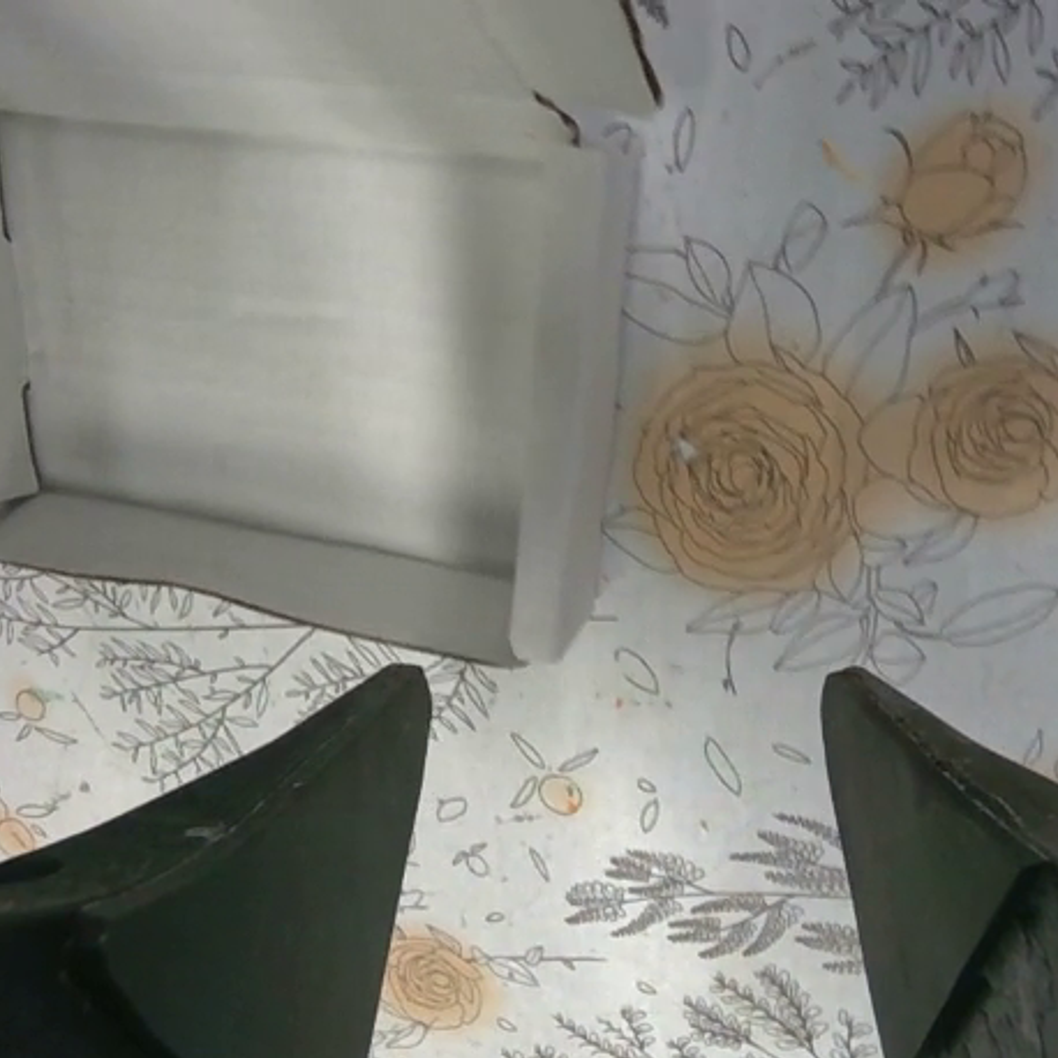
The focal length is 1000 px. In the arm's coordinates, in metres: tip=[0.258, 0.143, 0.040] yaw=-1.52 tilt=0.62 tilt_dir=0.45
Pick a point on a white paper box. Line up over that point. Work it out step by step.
White paper box: at (262, 375)
Where the gripper would land: (680, 604)
Error right in the image ≈ -0.082 m
Error up in the image ≈ 0.040 m
Image right, in the arm's axes = (cos(yaw), sin(yaw)) = (cos(-1.52), sin(-1.52)) = (0.051, -0.999)
Image up, in the arm's axes = (-sin(yaw), cos(yaw)) = (0.999, 0.051)
Move = error right × image right + error up × image up = -0.082 × (0.051, -0.999) + 0.040 × (0.999, 0.051) = (0.036, 0.084) m
New position = tip + move = (0.258, 0.143) + (0.036, 0.084) = (0.294, 0.227) m
Distance to move = √(0.036² + 0.084²) = 0.091 m
Lined up to begin with (within 0.02 m)? 0.091 ≥ 0.02, so no
